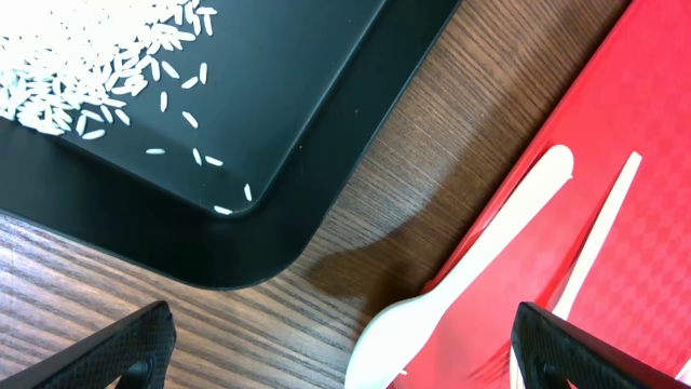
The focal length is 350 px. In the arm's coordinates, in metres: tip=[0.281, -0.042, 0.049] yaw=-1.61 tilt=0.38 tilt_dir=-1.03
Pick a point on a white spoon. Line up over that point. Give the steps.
White spoon: pixel (394, 336)
Spot straight below the gripper: (299, 238)
Error right in the picture ≈ 0.034 m
Error up in the picture ≈ -0.037 m
Picture right, in the arm's axes = (cos(yaw), sin(yaw)) = (cos(-1.61), sin(-1.61)) = (-0.039, -0.999)
Picture up, in the arm's axes = (-sin(yaw), cos(yaw)) = (0.999, -0.039)
Move = error right × picture right + error up × picture up = 0.034 × (-0.039, -0.999) + (-0.037) × (0.999, -0.039) = (-0.038, -0.033) m
Target = tip + move = (0.281, -0.042) + (-0.038, -0.033) = (0.243, -0.075) m
Distance to move = √((-0.038)² + (-0.033)²) = 0.050 m
Lined up before moving (within 0.02 m)? 0.050 ≥ 0.02, so no
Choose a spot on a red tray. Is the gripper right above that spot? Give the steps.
Red tray: pixel (622, 112)
Spot straight below the gripper: (299, 238)
Error right in the picture ≈ 0.178 m
Error up in the picture ≈ 0.056 m
Picture right, in the arm's axes = (cos(yaw), sin(yaw)) = (cos(-1.61), sin(-1.61)) = (-0.039, -0.999)
Picture up, in the arm's axes = (-sin(yaw), cos(yaw)) = (0.999, -0.039)
Move = error right × picture right + error up × picture up = 0.178 × (-0.039, -0.999) + 0.056 × (0.999, -0.039) = (0.049, -0.180) m
Target = tip + move = (0.281, -0.042) + (0.049, -0.180) = (0.330, -0.222) m
Distance to move = √(0.049² + (-0.180)²) = 0.187 m
Lined up (within 0.02 m)? 0.187 ≥ 0.02, so no
